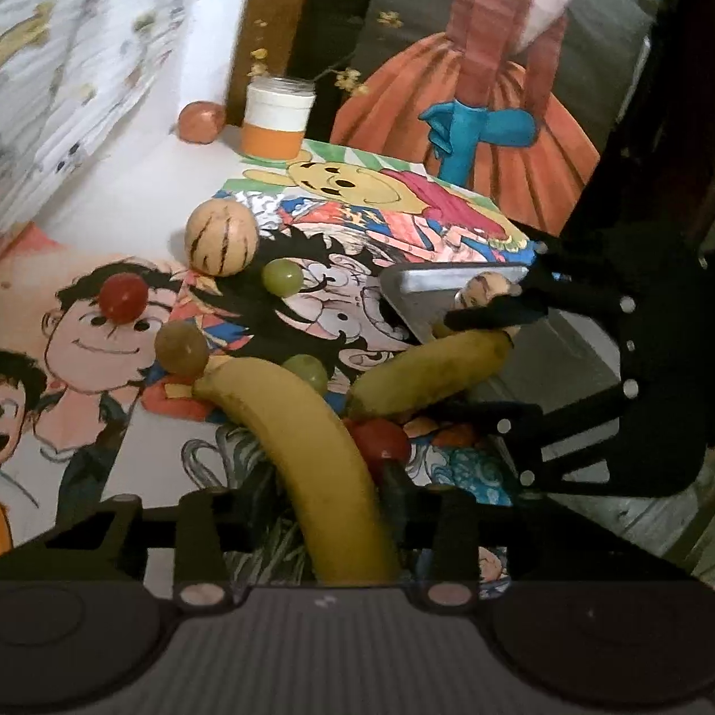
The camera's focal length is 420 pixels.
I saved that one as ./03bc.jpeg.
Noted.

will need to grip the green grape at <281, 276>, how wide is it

3 centimeters

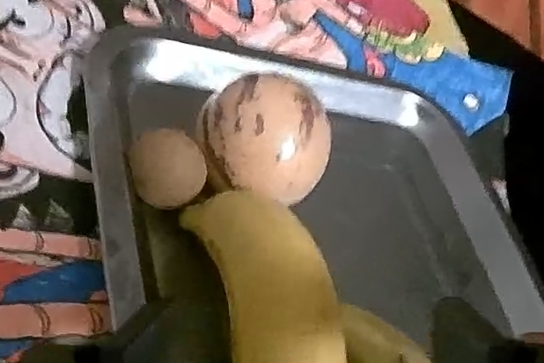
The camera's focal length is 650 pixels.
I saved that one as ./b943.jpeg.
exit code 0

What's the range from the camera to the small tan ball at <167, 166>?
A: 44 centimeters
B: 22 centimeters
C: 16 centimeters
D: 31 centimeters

B

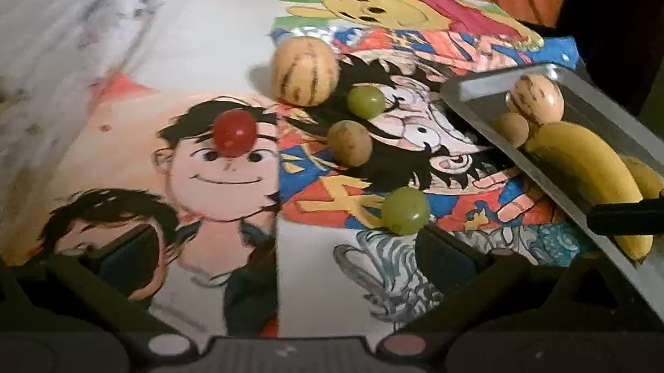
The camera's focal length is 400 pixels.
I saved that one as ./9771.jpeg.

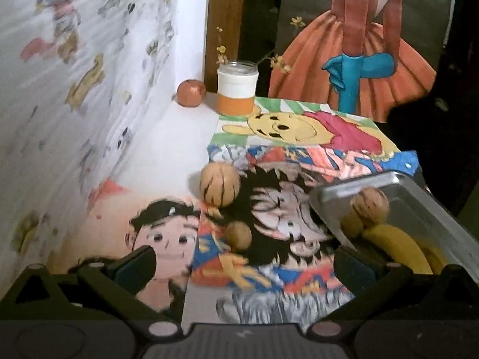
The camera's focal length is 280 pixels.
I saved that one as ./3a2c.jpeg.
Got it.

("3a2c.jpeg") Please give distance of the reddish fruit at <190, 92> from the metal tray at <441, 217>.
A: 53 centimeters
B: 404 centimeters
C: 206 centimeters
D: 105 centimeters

A

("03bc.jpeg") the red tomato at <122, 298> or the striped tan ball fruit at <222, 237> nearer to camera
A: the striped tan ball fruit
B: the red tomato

B

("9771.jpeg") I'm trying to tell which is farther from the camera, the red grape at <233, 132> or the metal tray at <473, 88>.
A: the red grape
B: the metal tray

B

